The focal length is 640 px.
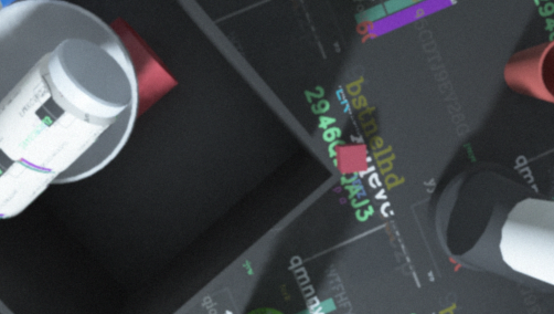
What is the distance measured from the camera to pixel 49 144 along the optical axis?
449 millimetres

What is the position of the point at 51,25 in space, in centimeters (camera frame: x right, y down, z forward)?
(-19.6, -11.4, 55.1)

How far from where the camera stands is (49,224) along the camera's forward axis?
65.8cm

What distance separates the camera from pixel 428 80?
0.711 meters

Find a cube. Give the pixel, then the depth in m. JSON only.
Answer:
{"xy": [351, 157], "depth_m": 0.685}

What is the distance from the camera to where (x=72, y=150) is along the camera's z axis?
0.462 meters

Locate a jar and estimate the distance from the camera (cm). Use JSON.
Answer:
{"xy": [39, 128], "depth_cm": 44.1}

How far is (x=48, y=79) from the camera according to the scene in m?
0.433

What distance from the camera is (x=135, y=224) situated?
0.702 m

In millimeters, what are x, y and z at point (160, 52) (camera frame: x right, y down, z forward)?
(-125, -113, 682)

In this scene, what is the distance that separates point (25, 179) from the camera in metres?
0.469

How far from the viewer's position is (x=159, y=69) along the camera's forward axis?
0.592 meters
